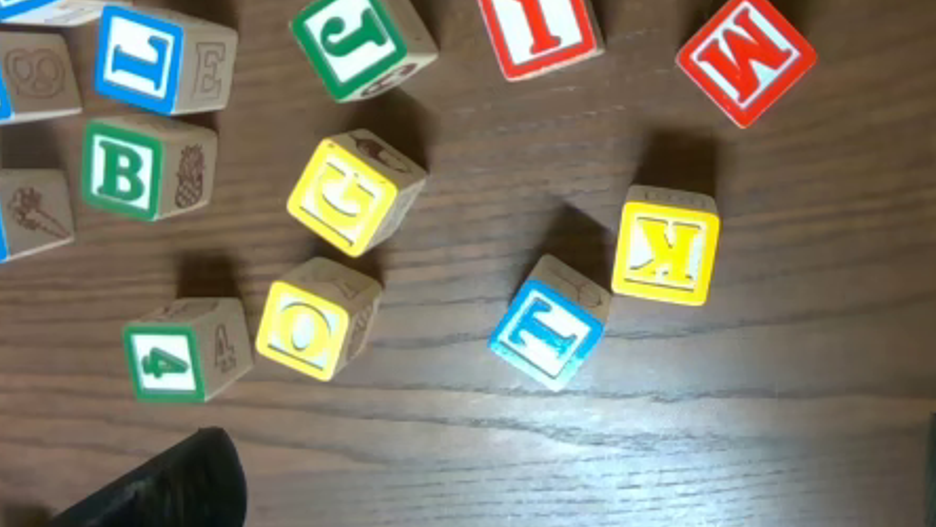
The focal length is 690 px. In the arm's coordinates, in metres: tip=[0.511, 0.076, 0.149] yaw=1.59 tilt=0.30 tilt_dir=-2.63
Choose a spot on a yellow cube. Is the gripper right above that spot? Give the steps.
Yellow cube: at (671, 222)
Where the gripper would land: (626, 263)
Error right in the image ≈ 0.014 m
Error up in the image ≈ 0.014 m
Image right, in the arm's axes = (cos(yaw), sin(yaw)) = (cos(1.59), sin(1.59)) = (-0.019, 1.000)
Image up, in the arm's axes = (-sin(yaw), cos(yaw)) = (-1.000, -0.019)
Move = error right * image right + error up * image up = 0.014 * (-0.019, 1.000) + 0.014 * (-1.000, -0.019) = (-0.014, 0.014) m
Target = tip + move = (0.511, 0.076) + (-0.014, 0.014) = (0.497, 0.090) m
Distance to move = sqrt((-0.014)^2 + 0.014^2) = 0.01980 m
Lined up (within 0.02 m)? 0.01980 < 0.02, so yes
